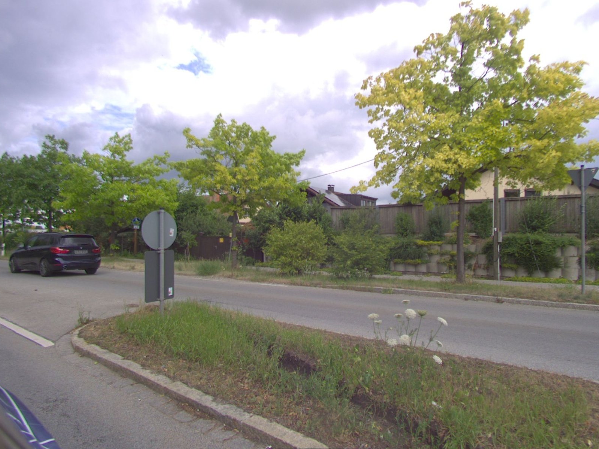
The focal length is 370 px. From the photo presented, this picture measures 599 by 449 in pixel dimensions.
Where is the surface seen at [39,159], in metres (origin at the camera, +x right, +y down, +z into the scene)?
(-17.37, -4.20, 25.65)

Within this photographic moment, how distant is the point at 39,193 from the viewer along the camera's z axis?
2457 cm

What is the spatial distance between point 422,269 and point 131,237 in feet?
76.7

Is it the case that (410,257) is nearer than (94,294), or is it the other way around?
(94,294)

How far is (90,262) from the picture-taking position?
44.4 ft

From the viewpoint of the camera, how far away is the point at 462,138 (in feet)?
28.7

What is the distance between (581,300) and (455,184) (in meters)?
3.81

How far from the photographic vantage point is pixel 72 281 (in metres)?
13.3

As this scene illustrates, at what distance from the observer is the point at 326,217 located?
20158 millimetres

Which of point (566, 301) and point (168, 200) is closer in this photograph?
point (566, 301)

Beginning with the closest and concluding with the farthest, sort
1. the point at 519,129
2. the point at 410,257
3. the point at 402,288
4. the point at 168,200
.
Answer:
1. the point at 519,129
2. the point at 402,288
3. the point at 410,257
4. the point at 168,200

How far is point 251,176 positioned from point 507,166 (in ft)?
28.3

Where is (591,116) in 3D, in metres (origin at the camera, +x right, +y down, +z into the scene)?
(5.85, -2.10, 7.28)

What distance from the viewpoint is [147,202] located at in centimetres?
2044

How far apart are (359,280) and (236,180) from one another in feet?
20.7

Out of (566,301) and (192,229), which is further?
(192,229)

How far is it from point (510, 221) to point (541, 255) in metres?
3.38

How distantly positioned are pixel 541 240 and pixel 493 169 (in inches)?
225

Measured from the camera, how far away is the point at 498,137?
8.81 meters

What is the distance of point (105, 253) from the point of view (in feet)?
46.0

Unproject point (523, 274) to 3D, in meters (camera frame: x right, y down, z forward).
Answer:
(8.26, 1.77, 13.46)

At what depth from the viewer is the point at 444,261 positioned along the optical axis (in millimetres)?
15291

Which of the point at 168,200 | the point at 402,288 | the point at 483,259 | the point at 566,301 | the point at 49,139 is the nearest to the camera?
the point at 566,301
